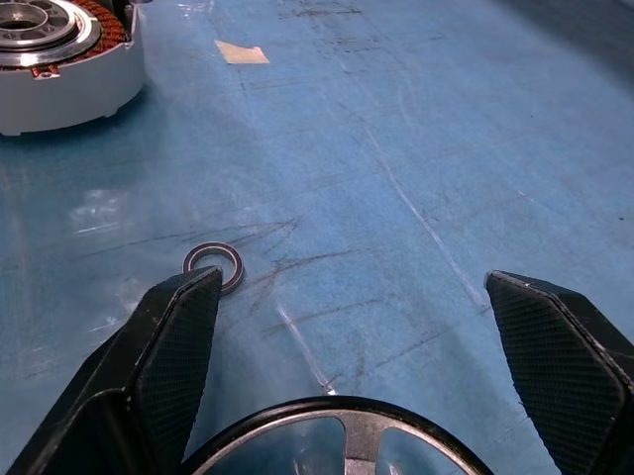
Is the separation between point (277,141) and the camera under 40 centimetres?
yes
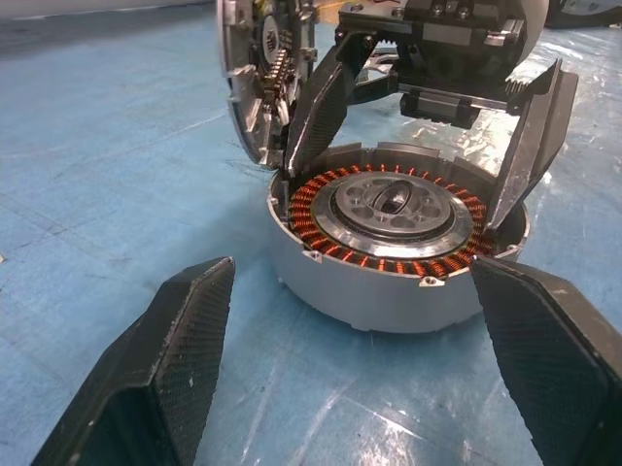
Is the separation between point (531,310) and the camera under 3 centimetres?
no
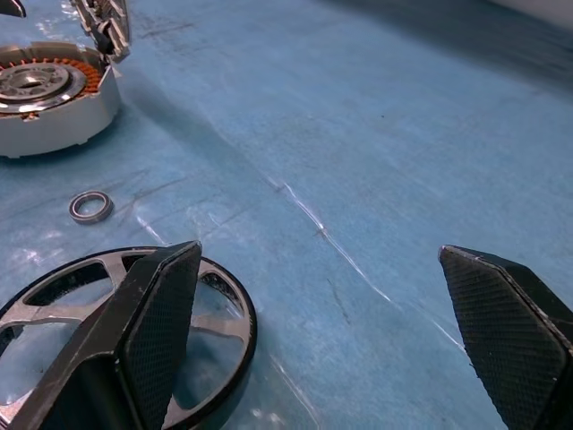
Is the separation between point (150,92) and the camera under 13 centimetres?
no
